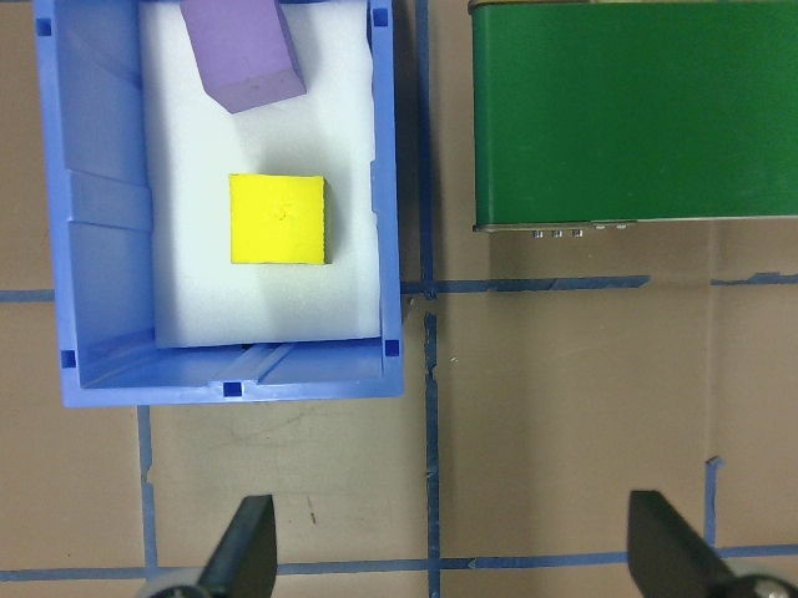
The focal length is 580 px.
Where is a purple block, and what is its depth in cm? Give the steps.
Position in the image: (242, 46)
Endpoints: (196, 60), (289, 33)
Size in the image = √((289 - 196)² + (60 - 33)²) = 97 px
Physical size ≈ 6.4 cm
Distance from the camera = focal length × physical size / size in the image = 580 × 6.4 / 97 = 38.3 cm
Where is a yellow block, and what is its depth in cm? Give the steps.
Position in the image: (276, 211)
Endpoints: (231, 219), (323, 219)
Size in the image = 323 - 231 = 92 px
Physical size ≈ 6.2 cm
Distance from the camera = focal length × physical size / size in the image = 580 × 6.2 / 92 = 39.1 cm
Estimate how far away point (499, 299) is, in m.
0.483
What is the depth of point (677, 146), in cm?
40.3
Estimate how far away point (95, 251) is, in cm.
36.6
